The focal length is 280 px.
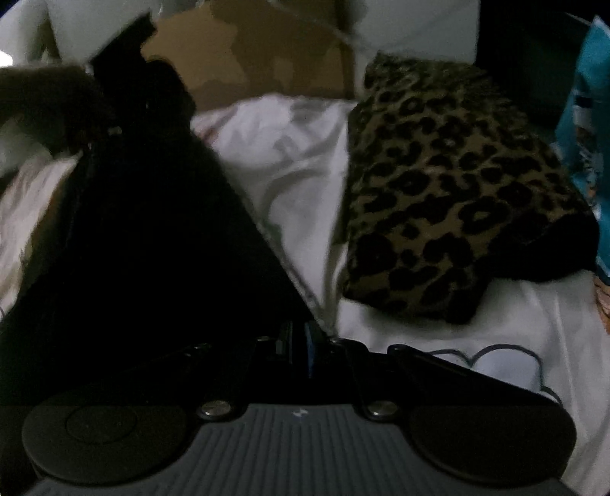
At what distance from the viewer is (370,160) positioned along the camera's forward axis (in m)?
0.20

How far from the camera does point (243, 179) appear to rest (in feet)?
0.88

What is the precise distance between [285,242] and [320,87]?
315 mm

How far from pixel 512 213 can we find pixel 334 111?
10.74 inches

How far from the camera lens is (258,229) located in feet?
0.75

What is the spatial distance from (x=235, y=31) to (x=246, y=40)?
0.084 feet

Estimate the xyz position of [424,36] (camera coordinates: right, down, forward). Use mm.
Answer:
(174, -317, 283)

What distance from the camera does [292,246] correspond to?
0.21 m

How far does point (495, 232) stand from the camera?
0.498ft

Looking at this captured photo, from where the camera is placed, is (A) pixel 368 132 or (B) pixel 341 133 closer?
(A) pixel 368 132

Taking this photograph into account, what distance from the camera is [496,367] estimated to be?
0.455ft

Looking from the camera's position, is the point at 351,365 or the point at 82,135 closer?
the point at 351,365

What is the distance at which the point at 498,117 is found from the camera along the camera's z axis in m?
0.18

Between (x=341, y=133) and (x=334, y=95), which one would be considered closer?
(x=341, y=133)

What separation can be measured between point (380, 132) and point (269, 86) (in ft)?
1.01

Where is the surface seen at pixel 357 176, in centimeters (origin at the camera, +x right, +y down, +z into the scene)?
(4.3, -6.4, 21.1)

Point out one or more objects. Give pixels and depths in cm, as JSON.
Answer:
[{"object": "bare white sheet", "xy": [290, 172], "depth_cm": 26.9}]

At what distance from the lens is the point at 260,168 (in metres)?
0.28
